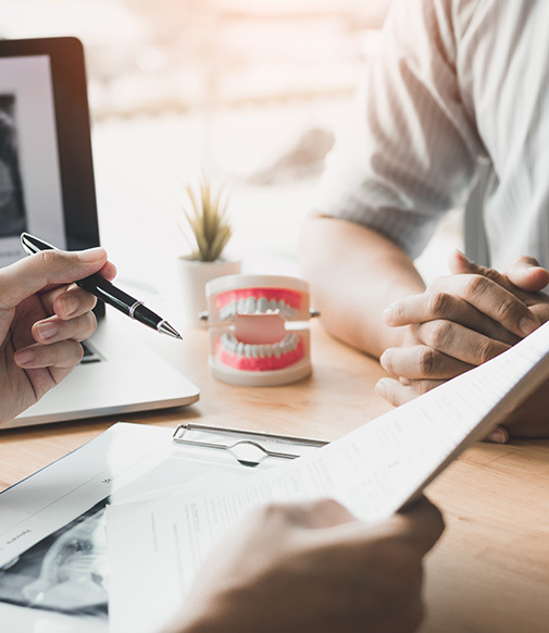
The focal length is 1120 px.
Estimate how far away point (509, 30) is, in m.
0.989
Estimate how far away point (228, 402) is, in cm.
81.6
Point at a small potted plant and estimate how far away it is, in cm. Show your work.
Location: (203, 245)
Endpoints: (196, 325), (210, 182)
Span in pixels = sqrt((210 - 196)^2 + (325 - 182)^2) = 144 px
Physical span: about 12.6 cm
Depth = focal length * physical span / span in pixels = 1120 * 12.6 / 144 = 98.0 cm
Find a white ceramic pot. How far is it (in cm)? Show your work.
Location: (198, 285)
Endpoints: (182, 321), (212, 261)
Span in pixels = sqrt((212 - 182)^2 + (321 - 261)^2) = 67 px
Physical span: about 5.8 cm
Depth = focal length * physical span / span in pixels = 1120 * 5.8 / 67 = 97.0 cm
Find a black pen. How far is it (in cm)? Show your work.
Location: (108, 292)
Endpoints: (21, 236), (181, 337)
Span in pixels = sqrt((181 - 21)^2 + (337 - 236)^2) = 189 px
Physical span: about 12.4 cm
Depth = focal length * physical span / span in pixels = 1120 * 12.4 / 189 = 73.5 cm
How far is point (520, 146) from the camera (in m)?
1.009
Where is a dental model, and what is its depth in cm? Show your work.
Location: (259, 330)
Endpoints: (246, 275), (272, 385)
Span in pixels = sqrt((272 - 246)^2 + (385 - 275)^2) = 113 px
Physical span: about 8.7 cm
Depth = focal length * physical span / span in pixels = 1120 * 8.7 / 113 = 86.2 cm
